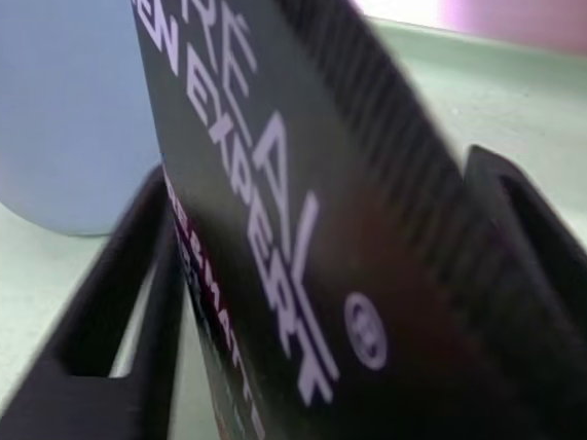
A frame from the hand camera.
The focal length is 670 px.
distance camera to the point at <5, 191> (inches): 6.4
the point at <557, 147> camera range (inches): 7.1
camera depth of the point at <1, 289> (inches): 7.1
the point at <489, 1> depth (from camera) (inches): 8.6
